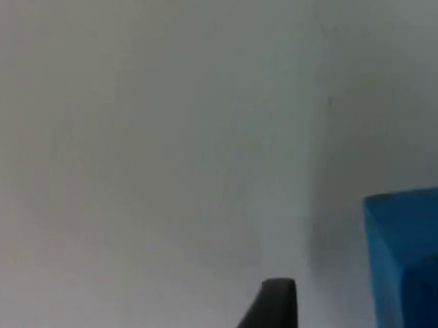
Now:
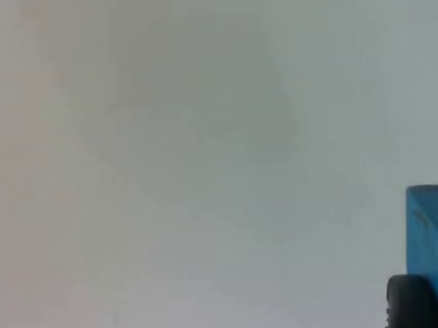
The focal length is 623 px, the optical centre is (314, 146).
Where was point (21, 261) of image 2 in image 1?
out of view
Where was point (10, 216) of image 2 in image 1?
out of view
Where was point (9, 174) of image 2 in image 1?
out of view
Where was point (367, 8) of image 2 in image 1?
out of view
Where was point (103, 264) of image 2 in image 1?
out of view
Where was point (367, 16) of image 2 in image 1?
out of view
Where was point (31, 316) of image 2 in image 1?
out of view
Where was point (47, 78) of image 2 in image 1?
out of view
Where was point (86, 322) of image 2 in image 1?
out of view
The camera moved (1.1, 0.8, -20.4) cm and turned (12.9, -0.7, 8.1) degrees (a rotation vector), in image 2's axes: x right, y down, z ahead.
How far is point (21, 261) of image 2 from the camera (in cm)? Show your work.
Same point in image 1: out of view, so can't triangulate
Depth by eye: about 33.8 cm
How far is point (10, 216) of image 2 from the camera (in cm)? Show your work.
Same point in image 1: out of view, so can't triangulate
Depth by eye: about 34.0 cm
